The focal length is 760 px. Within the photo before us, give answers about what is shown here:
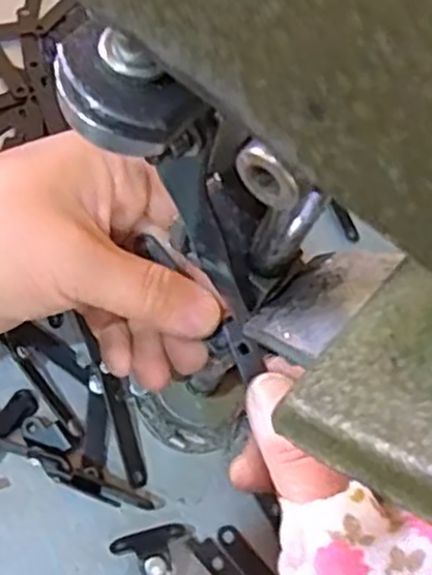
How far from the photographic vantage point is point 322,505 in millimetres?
211

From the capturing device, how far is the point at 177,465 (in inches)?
12.19

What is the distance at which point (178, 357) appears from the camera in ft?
0.88

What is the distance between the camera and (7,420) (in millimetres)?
298

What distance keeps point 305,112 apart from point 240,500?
9.84 inches

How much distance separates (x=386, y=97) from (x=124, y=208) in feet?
0.64

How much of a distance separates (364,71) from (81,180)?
18.6 centimetres

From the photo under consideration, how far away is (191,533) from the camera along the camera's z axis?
0.977ft

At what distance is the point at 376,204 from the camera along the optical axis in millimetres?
84

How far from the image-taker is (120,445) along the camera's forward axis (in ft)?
1.00

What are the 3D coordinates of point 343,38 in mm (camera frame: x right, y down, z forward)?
(11, -23, 69)

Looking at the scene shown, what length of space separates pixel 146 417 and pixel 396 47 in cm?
26.2

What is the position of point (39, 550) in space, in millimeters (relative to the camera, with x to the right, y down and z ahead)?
(-68, 101, 289)

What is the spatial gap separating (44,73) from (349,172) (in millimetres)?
306

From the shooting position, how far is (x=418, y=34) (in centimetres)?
6.4

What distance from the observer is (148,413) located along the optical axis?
0.32 metres

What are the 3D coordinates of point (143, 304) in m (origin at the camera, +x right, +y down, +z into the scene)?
(-0.024, 0.006, 0.249)

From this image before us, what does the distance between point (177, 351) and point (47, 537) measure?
0.09 m
